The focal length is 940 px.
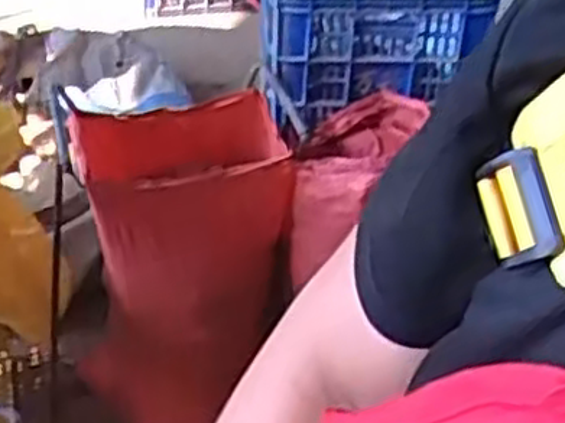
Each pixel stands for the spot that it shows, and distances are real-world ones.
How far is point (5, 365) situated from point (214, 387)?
1.649ft

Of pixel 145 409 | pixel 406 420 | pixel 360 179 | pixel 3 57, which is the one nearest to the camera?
pixel 406 420

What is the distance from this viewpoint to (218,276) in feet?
4.284

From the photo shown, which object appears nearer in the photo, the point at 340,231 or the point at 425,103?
the point at 340,231

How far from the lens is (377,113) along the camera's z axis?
142.5cm

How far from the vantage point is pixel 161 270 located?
4.161ft

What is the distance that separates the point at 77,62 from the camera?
7.166 feet

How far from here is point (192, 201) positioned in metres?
1.216

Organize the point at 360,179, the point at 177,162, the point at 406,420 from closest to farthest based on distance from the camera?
the point at 406,420, the point at 360,179, the point at 177,162

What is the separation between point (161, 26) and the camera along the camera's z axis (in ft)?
8.758

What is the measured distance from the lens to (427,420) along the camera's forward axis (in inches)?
12.14

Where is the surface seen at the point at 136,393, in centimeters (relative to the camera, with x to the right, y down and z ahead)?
(-24.4, 30.6, 156.3)

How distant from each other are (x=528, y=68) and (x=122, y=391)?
1396 mm

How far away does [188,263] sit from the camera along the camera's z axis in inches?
50.15

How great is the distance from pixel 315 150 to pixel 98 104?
914 millimetres

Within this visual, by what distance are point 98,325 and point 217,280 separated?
49.9 cm

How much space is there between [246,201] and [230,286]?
143 mm

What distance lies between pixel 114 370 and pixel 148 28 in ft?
4.253

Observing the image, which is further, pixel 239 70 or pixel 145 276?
pixel 239 70

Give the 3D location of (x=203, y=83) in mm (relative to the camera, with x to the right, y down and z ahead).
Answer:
(-199, -322, 2362)

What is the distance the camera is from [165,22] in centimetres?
268.3

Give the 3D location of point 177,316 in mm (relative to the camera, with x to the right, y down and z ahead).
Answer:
(-149, 150, 1328)
